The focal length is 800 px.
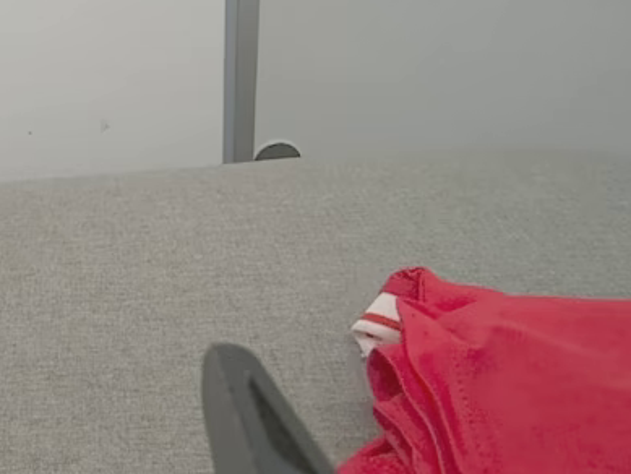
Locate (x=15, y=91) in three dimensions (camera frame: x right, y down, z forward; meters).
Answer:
(-0.239, -0.122, 0.626)

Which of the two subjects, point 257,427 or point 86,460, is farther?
point 86,460

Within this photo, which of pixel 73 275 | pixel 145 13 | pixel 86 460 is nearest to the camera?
pixel 86 460

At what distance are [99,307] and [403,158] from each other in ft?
0.780

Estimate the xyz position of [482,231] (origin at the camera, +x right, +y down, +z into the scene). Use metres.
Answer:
(0.079, -0.003, 0.445)

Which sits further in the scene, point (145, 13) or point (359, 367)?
point (145, 13)

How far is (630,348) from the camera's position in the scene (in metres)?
0.301

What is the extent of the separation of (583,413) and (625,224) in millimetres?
219

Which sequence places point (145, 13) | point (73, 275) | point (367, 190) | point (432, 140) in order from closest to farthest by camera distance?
point (73, 275), point (367, 190), point (145, 13), point (432, 140)

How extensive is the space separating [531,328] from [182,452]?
0.396ft

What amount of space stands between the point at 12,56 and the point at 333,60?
30.2 centimetres

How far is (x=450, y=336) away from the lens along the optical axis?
274 millimetres

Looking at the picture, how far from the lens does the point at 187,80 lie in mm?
663

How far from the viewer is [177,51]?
64.7cm

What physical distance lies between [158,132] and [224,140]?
5.9 centimetres

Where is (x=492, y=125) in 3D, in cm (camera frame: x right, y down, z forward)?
(15.9, -10.6, 84.9)

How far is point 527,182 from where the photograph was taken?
50.4 centimetres

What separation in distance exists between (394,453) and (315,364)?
62mm

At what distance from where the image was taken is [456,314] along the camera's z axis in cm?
30.5

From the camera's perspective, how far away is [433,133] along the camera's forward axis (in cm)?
84.1

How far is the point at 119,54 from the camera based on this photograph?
0.635m

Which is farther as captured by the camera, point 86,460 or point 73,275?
point 73,275

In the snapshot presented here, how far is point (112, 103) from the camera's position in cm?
65.5
